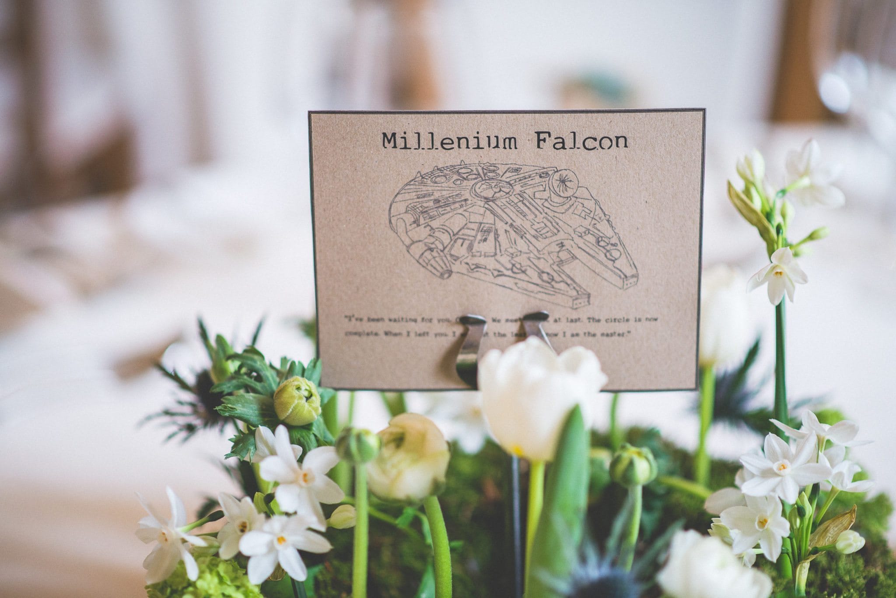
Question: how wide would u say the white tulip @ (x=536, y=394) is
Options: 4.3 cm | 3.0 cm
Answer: 4.3 cm

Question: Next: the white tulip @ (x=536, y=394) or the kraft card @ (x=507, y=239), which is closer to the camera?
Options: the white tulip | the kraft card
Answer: the white tulip

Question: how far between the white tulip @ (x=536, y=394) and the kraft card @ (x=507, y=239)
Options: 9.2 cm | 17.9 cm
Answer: 9.2 cm

